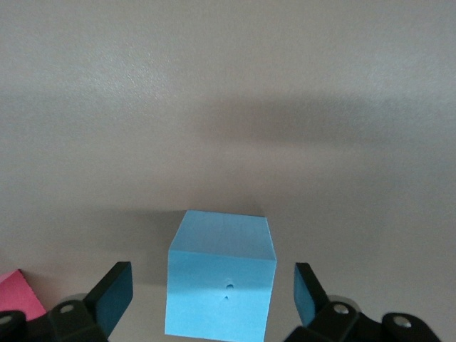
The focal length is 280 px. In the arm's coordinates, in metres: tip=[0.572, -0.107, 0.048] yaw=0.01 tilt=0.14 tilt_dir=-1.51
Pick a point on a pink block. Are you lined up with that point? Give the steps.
Pink block: at (18, 296)
Spot straight below the gripper: (212, 278)
Offset right in the image ≈ -0.155 m
Offset up in the image ≈ -0.040 m
Image right, in the arm's axes = (cos(yaw), sin(yaw)) = (cos(0.01), sin(0.01)) = (1.000, 0.010)
Image up, in the arm's axes = (-sin(yaw), cos(yaw)) = (-0.010, 1.000)
Move = offset right · image right + offset up · image up = -0.155 · (1.000, 0.010) + (-0.040) · (-0.010, 1.000) = (-0.155, -0.042) m
Target = tip + move = (0.572, -0.107) + (-0.155, -0.042) = (0.417, -0.149) m
Length of the move = √((-0.155)² + (-0.042)²) = 0.161 m
Lined up (within 0.02 m)? 0.161 ≥ 0.02, so no
